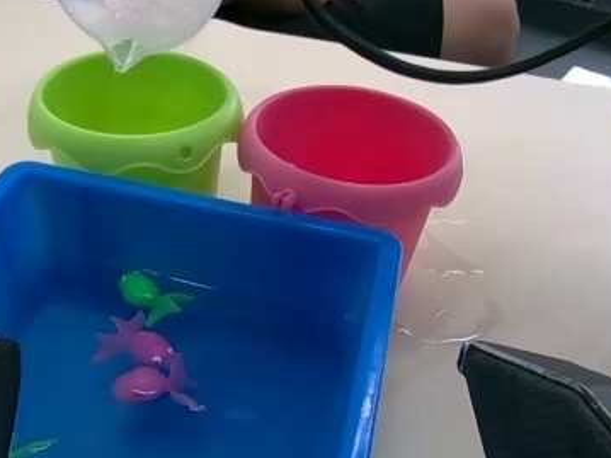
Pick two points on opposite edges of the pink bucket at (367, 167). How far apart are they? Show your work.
Physical size ≈ 11.5 cm
Endpoints: (250, 113), (448, 205)
Size in the image = √((448 − 250)² + (205 − 113)²) = 218 px
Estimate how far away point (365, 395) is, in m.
0.237
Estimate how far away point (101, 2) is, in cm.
35.0
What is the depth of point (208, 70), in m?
0.406
